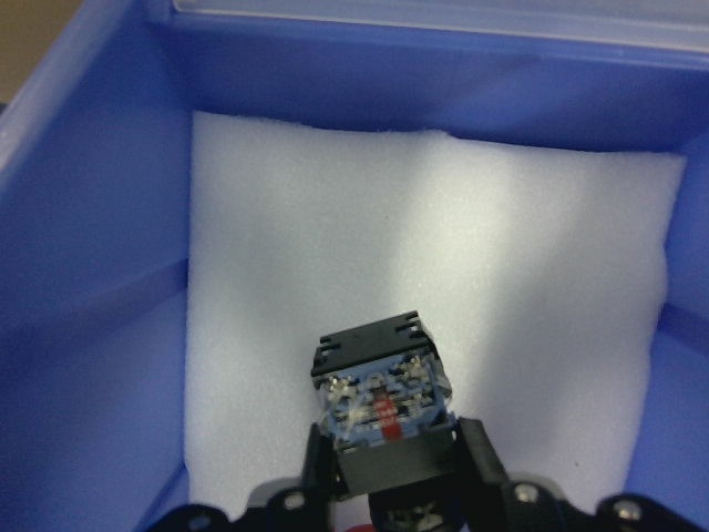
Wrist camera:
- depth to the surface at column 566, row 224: 18.2 cm
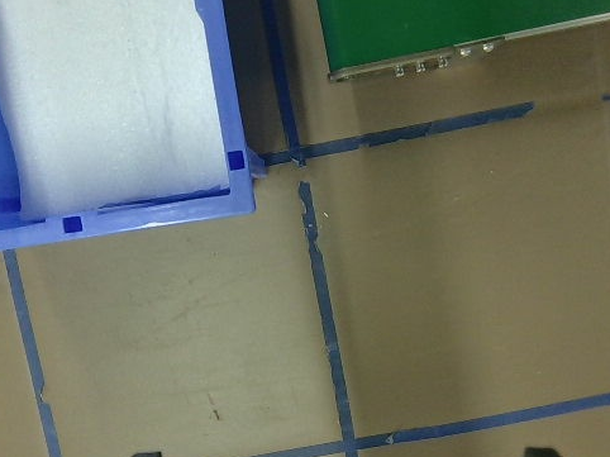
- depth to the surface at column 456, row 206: 46.0 cm
